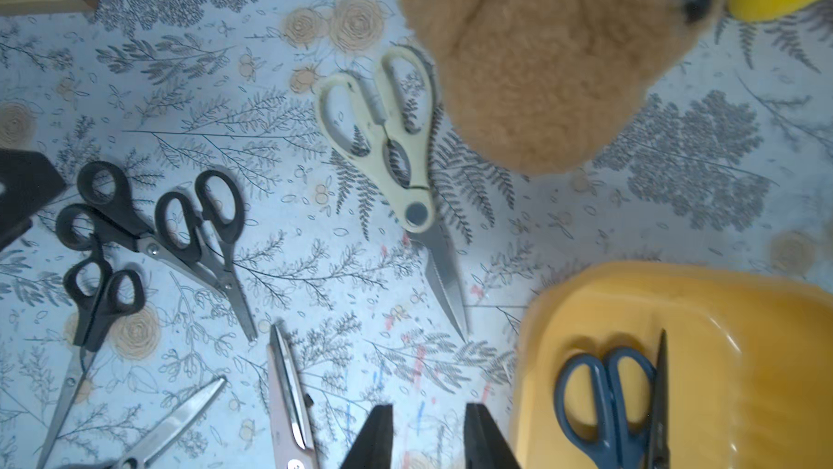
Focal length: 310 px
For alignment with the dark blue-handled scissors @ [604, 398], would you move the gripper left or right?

I'm going with right.

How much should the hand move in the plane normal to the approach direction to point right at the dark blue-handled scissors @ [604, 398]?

It's 10.7cm to the right and 7.5cm down in the gripper's frame.

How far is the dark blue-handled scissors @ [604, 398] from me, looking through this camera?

Approximately 18.9cm.

